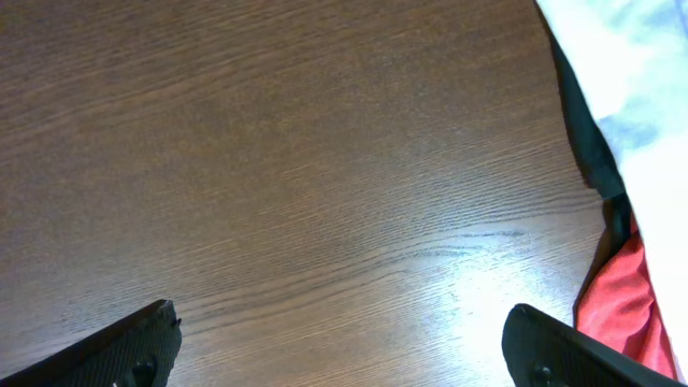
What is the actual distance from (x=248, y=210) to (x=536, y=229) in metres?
0.226

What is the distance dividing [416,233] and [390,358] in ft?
0.365

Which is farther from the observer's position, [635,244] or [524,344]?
[635,244]

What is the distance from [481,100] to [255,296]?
0.224 meters

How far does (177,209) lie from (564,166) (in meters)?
0.293

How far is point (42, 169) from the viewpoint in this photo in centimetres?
23.8

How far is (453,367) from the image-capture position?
0.982 feet

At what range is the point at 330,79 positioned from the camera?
0.240m

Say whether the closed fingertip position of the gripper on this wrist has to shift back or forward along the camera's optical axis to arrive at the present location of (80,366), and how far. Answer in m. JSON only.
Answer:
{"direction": "back", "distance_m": 0.035}

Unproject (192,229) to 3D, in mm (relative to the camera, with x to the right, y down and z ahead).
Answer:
(-108, 27, 255)

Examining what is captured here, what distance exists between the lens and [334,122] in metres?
0.246

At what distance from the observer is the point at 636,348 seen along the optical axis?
305mm

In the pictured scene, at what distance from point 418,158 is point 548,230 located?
12.5cm

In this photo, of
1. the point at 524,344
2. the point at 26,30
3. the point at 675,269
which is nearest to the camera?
the point at 524,344

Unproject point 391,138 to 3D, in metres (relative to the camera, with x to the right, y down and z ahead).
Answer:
(0.037, -0.039, 0.252)

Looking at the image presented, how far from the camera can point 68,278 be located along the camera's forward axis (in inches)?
10.05

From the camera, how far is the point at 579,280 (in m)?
0.291

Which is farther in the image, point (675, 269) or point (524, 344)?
point (675, 269)

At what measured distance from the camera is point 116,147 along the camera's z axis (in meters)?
0.238

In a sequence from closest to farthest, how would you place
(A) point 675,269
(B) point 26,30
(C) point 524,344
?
1. (C) point 524,344
2. (B) point 26,30
3. (A) point 675,269

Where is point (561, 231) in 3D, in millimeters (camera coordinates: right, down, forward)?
(178, 32, 279)

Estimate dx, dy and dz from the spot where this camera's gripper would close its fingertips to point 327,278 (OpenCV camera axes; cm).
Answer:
(-1.0, 3.3, 17.7)

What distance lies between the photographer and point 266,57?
234 mm

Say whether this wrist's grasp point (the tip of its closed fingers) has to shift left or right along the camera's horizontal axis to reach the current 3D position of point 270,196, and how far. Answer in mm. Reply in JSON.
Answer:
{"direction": "left", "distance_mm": 51}

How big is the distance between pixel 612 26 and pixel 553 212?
0.439ft

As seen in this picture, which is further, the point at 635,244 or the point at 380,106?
the point at 635,244

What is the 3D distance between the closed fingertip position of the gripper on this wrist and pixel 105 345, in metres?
0.053
